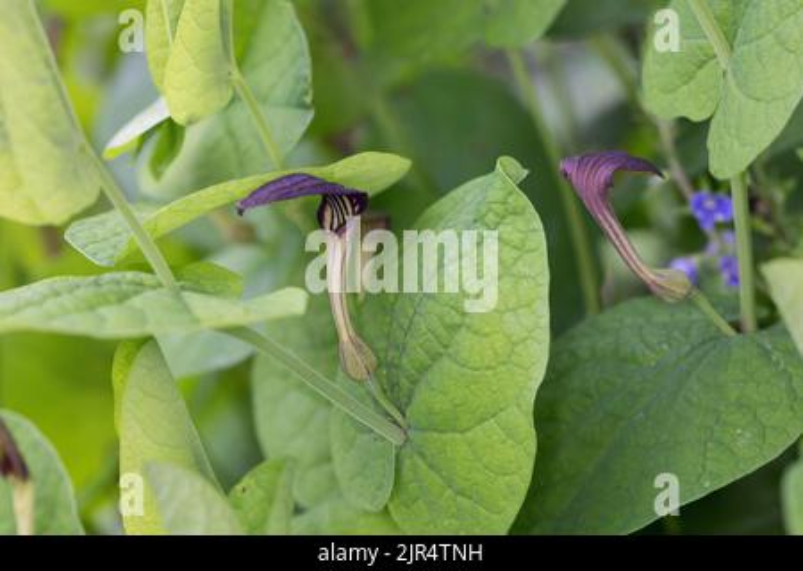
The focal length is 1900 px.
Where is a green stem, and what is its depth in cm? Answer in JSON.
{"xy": [561, 184], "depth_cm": 48.4}
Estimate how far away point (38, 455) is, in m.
0.336
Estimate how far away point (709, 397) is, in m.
0.340
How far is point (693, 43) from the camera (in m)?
0.343
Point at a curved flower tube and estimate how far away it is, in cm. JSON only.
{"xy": [336, 223], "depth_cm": 33.4}
